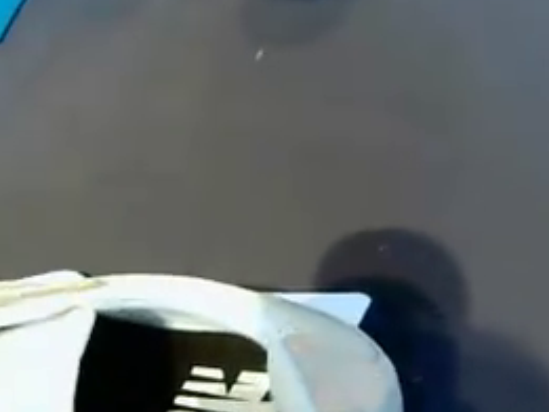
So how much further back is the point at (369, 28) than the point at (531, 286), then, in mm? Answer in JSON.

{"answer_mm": 61}

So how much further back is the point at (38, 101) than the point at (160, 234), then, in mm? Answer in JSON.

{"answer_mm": 52}

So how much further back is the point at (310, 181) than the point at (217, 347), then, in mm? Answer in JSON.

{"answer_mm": 62}

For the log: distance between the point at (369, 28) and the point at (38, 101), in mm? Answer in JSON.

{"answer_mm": 222}

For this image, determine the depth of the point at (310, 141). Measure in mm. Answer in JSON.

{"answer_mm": 226}

